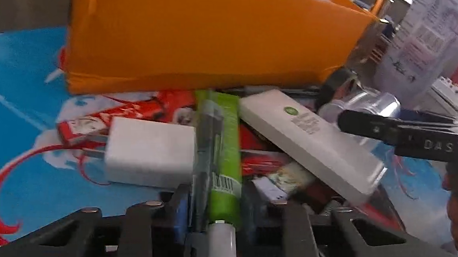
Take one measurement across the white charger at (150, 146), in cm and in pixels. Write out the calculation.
True size ≈ 4.1 cm
Edge pixels: (145, 186), (154, 121)
Size in the image = sqrt((154 - 145)^2 + (186 - 121)^2) = 66 px
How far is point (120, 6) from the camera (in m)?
0.173
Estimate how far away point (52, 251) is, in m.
0.062
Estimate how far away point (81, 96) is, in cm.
20.9
